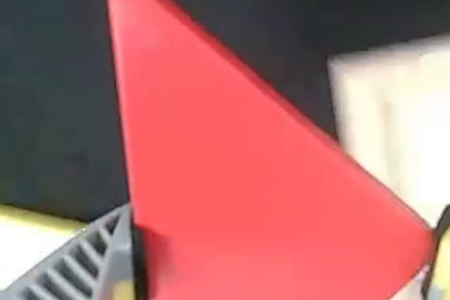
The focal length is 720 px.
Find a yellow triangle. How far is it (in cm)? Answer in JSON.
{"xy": [5, 238], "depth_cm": 21.0}
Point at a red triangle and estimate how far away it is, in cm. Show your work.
Location: (277, 245)
Endpoints: (140, 226), (394, 196)
Size in pixels = sqrt((394 - 140)**2 + (226 - 196)**2) = 256 px
Physical size ~ 4.1 cm
Distance from the camera = focal length * physical size / size in pixels = 720 * 4.1 / 256 = 11.5 cm
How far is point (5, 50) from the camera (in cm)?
19.8
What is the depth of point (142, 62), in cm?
10.7
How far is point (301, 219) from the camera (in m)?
0.113
